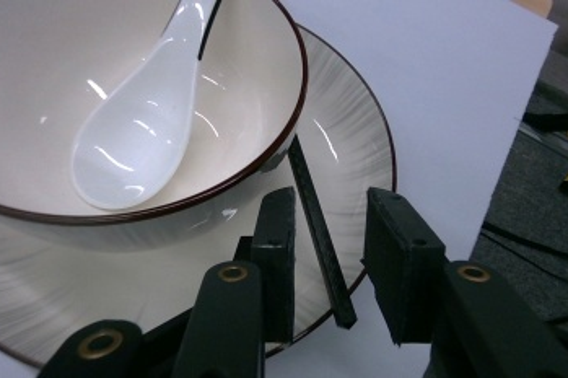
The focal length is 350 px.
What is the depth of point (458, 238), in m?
0.172
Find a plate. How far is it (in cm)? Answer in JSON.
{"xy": [41, 285], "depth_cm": 12.5}
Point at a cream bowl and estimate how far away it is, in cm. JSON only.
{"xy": [51, 52], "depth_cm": 13.2}
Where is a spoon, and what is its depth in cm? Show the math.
Position in the image: (132, 137)
Opposite edges: (126, 80), (190, 131)
Apparent span = √((190 - 126)² + (131 - 80)²) = 82 px
Real span ≈ 3.1 cm
Distance = focal length × real span / apparent span = 350 × 3.1 / 82 = 13.2 cm
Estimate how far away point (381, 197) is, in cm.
9.4
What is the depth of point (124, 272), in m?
0.136
